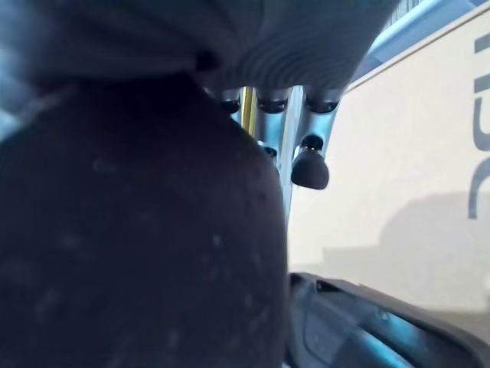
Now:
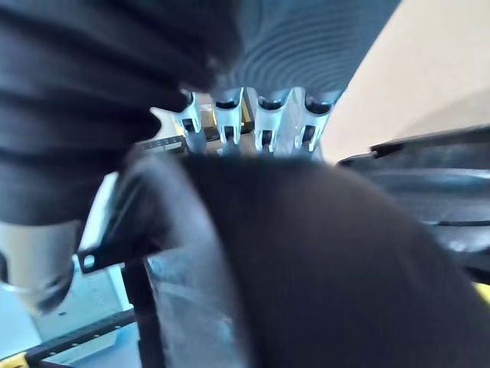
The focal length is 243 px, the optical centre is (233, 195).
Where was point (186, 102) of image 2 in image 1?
on the gripper
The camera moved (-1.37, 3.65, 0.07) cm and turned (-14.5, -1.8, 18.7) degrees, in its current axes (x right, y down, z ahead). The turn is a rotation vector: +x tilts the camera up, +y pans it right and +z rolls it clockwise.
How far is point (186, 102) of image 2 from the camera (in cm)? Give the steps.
Same point in image 1: it moves with the camera, so can't triangulate
Estimated depth ≈ 6.3 cm
